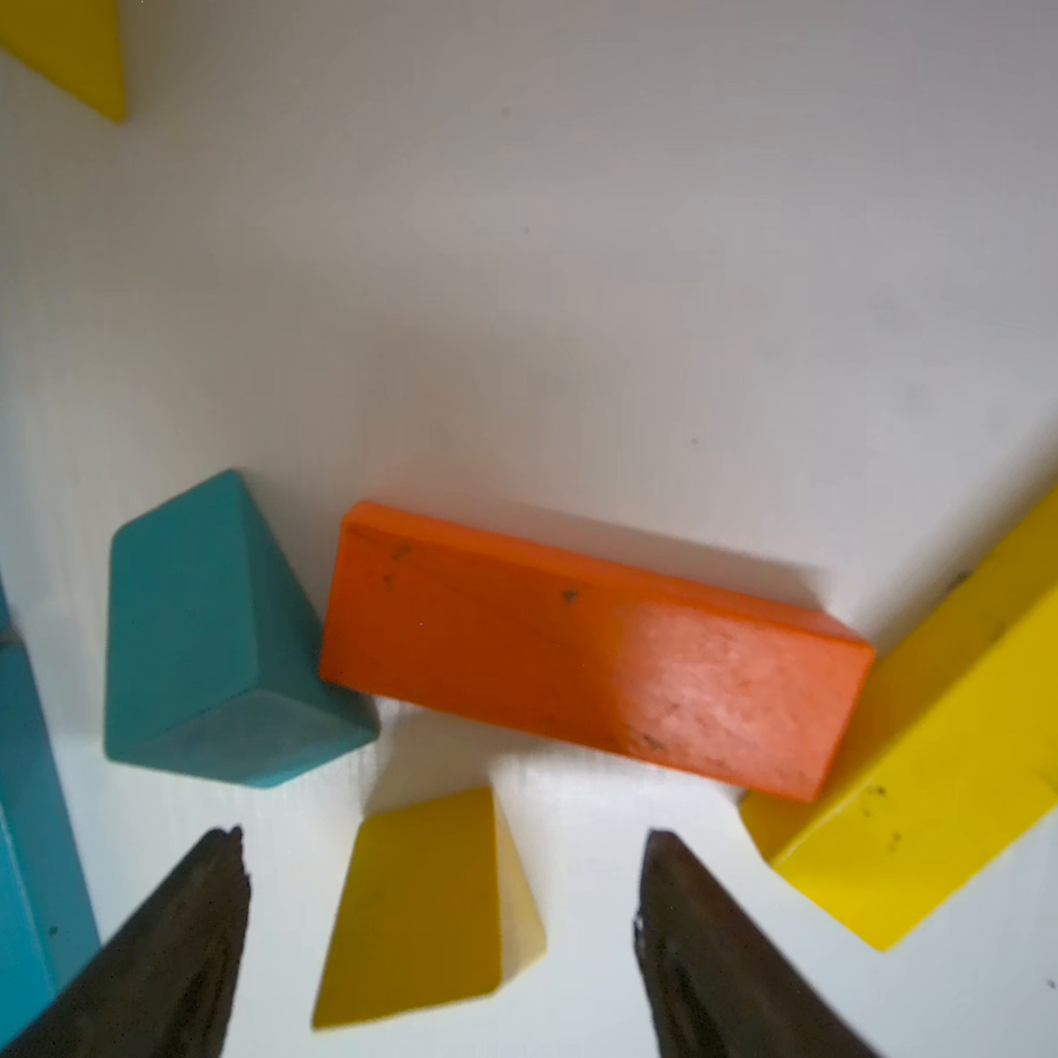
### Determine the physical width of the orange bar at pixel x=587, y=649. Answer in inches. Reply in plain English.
Somewhere near 1.2 inches.

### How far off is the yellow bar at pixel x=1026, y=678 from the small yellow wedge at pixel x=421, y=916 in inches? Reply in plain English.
Roughly 4.0 inches in a straight line.

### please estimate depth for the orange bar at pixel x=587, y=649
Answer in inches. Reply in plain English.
The orange bar at pixel x=587, y=649 sits about 3.8 inches away.

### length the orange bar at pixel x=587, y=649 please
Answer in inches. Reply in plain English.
Best guess, 3.4 inches.

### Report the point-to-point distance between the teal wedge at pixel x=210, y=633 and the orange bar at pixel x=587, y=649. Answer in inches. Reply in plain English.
2.4 inches or so.

